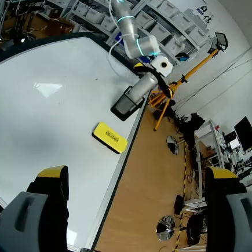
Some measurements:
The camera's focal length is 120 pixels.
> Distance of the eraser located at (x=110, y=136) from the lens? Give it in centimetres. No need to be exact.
Around 36 centimetres
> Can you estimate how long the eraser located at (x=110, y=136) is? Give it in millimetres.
Around 114 millimetres
